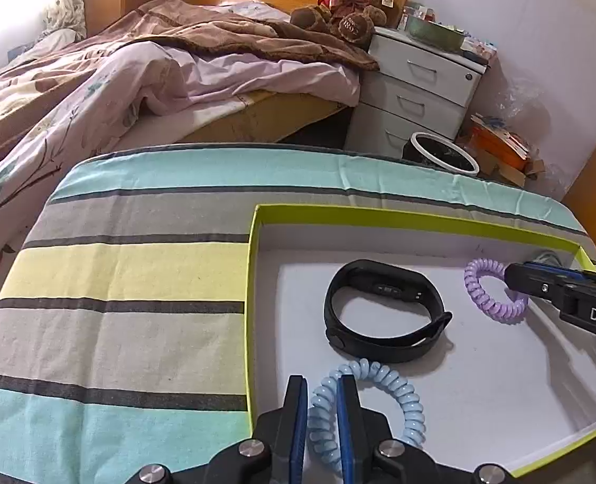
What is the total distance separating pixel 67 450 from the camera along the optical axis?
95mm

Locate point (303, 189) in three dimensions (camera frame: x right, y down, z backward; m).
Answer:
(0.004, -0.040, -0.245)

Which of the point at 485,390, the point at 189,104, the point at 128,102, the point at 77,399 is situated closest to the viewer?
the point at 77,399

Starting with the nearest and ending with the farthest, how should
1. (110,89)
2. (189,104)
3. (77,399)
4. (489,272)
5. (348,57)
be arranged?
(77,399) < (489,272) < (110,89) < (189,104) < (348,57)

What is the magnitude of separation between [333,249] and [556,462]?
19.4cm

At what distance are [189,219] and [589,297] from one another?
0.236 metres

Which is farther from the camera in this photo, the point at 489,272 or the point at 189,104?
the point at 189,104

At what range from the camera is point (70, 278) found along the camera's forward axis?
164 mm

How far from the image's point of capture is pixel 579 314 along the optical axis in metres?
0.109

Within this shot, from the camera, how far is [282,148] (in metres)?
0.273

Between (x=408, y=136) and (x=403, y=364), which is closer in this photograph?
(x=403, y=364)

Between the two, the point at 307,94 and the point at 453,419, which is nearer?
the point at 453,419

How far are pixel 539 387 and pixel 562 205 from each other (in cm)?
30.5

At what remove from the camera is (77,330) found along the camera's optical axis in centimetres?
14.0

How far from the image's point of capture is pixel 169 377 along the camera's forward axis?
13.2 cm

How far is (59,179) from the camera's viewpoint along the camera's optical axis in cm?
37.4

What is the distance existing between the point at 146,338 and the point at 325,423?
0.095 m

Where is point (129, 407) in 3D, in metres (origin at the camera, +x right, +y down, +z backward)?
(-0.078, 0.070, -0.118)

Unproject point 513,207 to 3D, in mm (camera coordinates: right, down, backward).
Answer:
(222, -45, -286)

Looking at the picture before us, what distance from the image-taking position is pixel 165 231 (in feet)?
0.656

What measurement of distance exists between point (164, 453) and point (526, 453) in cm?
18.3

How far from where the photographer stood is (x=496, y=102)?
45.46 inches

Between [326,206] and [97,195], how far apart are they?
0.589ft
